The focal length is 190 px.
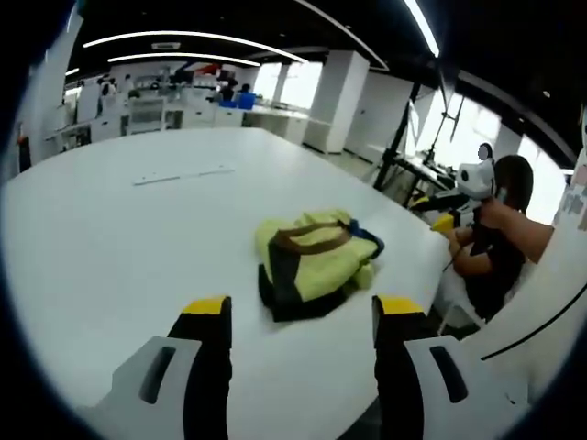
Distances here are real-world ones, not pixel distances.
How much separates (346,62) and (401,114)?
1.708m

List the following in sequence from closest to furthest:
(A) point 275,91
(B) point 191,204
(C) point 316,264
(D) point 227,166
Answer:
(C) point 316,264, (B) point 191,204, (D) point 227,166, (A) point 275,91

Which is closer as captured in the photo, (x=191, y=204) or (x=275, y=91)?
(x=191, y=204)

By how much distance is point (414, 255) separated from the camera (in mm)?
389

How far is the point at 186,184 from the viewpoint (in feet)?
1.294

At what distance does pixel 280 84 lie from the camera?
16.438 ft

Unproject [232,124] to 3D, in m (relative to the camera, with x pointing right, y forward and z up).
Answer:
(-0.866, 2.144, 1.169)

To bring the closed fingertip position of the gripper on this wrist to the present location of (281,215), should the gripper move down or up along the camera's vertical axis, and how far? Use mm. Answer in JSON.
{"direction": "up", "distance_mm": 53}

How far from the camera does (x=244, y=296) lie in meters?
0.223

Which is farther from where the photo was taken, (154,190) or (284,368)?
(154,190)

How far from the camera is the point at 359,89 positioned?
362.7cm

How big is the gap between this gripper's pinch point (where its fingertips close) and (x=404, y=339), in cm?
7.9

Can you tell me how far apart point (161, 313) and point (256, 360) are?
122 mm

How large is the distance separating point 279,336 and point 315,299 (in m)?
0.076

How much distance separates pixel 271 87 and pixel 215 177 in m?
6.323

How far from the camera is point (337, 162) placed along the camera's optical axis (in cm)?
390.3

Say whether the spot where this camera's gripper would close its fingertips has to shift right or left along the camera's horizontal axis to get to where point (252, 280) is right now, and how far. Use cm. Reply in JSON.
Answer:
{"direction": "left", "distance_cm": 6.3}

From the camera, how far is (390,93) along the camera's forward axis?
3.604m

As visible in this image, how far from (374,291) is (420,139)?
177.74 inches

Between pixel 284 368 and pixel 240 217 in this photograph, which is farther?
pixel 240 217

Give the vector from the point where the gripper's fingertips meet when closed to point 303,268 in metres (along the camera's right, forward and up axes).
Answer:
(0.005, 0.130, -0.018)

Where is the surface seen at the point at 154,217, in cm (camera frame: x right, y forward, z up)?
(-26.6, 27.9, -0.1)

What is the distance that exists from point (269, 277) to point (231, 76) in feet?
17.895

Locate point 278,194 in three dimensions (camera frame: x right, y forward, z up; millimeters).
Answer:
(-55, 460, 53)

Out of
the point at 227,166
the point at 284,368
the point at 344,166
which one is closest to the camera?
the point at 284,368

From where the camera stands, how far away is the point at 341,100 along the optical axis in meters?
3.528

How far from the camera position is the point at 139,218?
0.862ft
